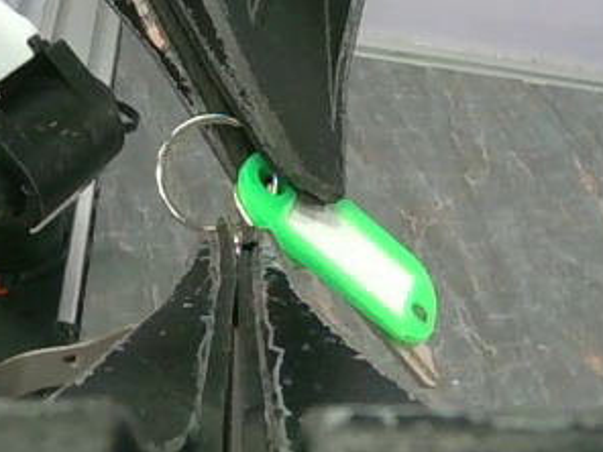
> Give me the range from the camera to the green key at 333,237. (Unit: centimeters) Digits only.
16.8
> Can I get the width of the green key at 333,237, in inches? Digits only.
0.6
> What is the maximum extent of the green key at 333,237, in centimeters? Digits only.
4.7
